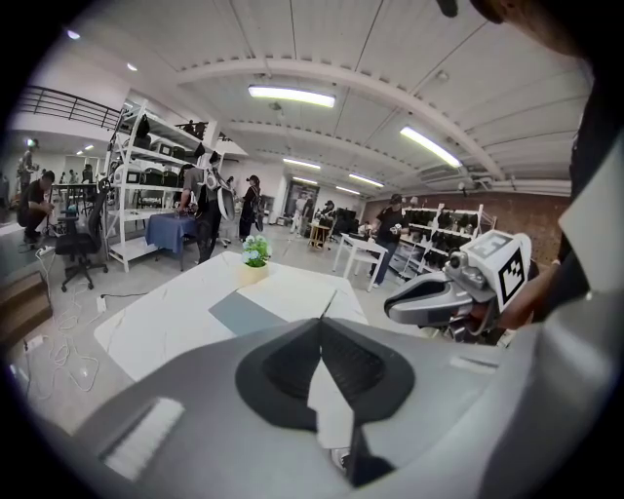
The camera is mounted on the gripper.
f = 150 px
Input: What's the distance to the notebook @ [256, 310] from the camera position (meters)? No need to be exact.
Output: approximately 0.29 meters
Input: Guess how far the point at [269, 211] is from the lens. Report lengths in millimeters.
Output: approximately 5184 millimeters
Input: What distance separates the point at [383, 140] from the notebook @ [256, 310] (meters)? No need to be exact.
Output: approximately 3.62 meters
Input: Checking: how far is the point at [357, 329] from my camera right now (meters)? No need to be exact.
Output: approximately 0.08 meters
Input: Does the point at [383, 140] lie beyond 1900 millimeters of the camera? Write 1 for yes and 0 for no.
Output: 1
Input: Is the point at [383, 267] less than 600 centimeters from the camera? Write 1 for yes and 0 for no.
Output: 1
